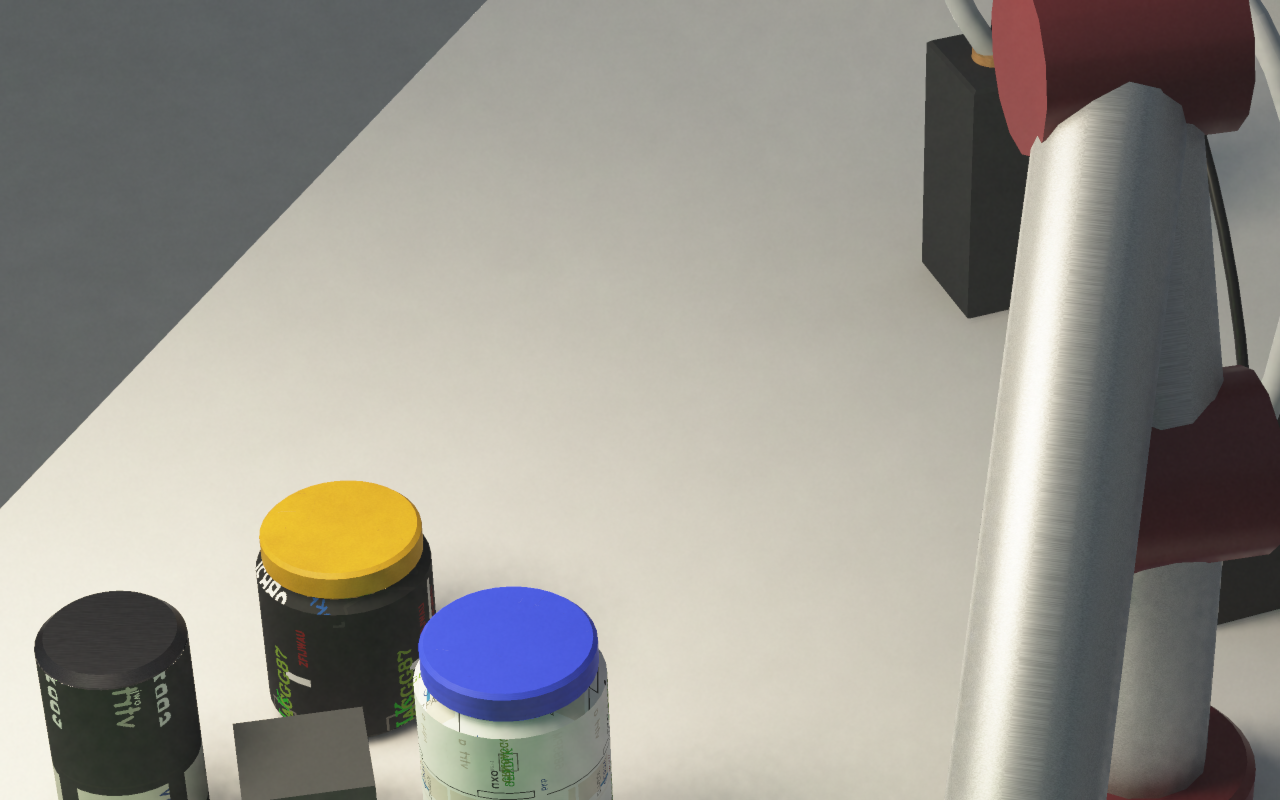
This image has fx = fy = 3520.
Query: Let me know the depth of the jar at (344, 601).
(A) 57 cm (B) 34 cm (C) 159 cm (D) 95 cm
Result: (C)
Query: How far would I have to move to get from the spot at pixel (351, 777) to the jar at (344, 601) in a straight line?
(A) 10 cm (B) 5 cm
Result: (A)
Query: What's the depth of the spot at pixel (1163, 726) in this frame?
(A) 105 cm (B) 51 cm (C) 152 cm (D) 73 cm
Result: (C)
